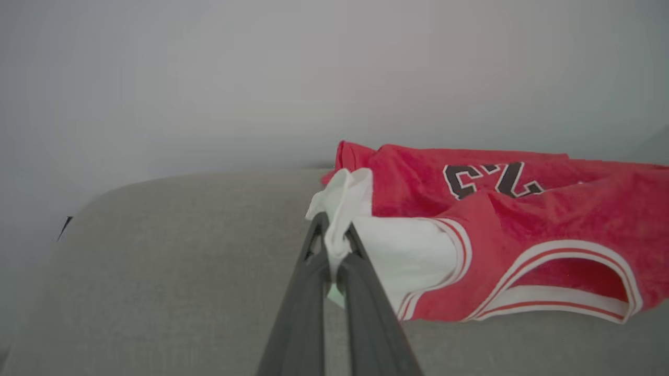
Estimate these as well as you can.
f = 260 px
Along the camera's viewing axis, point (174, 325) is 234 millimetres out.
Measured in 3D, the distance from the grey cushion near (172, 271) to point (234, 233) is 71 millimetres.
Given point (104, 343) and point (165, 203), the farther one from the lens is point (165, 203).
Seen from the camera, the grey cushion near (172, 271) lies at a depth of 265 millimetres.
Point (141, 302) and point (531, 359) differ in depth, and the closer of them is point (531, 359).
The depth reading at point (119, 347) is 226 millimetres.
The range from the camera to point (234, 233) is 287 millimetres.
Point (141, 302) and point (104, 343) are 46 millimetres apart.
